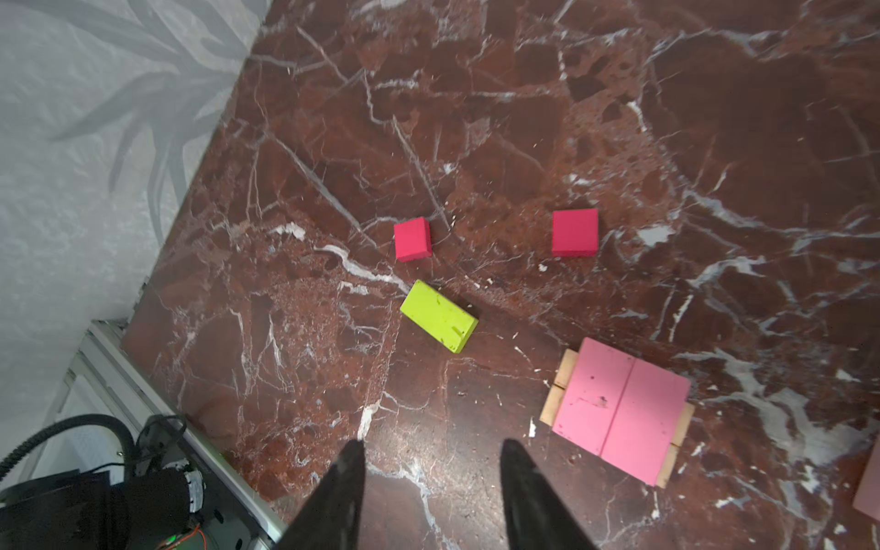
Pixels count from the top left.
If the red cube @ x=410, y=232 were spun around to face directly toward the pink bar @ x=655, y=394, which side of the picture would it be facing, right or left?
right
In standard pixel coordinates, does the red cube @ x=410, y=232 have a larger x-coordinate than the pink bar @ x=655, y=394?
no
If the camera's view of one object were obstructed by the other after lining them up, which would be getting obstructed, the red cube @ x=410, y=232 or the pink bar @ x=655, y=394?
the red cube
